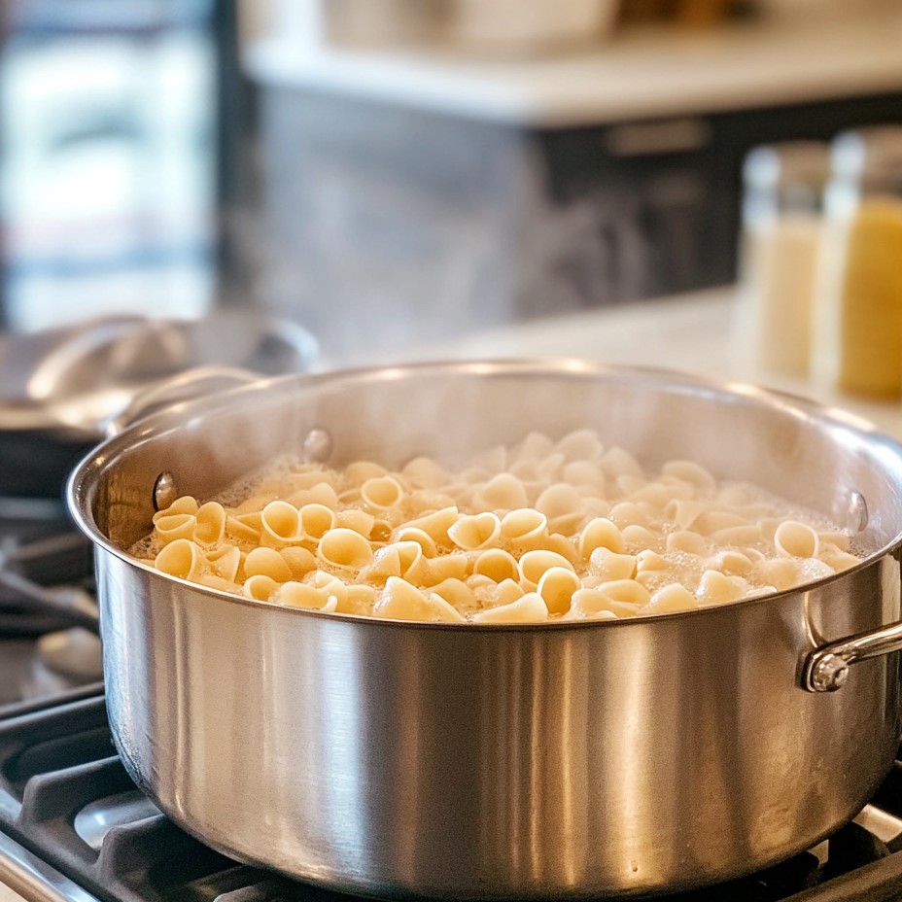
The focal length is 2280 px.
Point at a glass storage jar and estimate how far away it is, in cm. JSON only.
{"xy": [871, 257], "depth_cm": 125.1}
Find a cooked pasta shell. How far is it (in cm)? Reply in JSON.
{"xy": [515, 611], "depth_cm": 70.3}
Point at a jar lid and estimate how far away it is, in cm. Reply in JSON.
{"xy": [888, 152], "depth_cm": 129.4}
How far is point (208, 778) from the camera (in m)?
0.680
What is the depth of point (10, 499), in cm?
99.4
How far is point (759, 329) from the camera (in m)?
1.331
